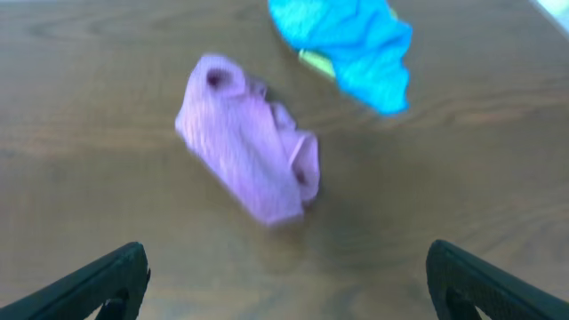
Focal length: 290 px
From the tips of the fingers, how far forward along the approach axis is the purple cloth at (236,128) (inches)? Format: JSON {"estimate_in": 8.4}
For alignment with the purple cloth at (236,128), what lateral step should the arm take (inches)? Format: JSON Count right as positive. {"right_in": -1.9}
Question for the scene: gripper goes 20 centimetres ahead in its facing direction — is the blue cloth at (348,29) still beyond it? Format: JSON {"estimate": true}
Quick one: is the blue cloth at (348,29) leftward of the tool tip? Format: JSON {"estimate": false}
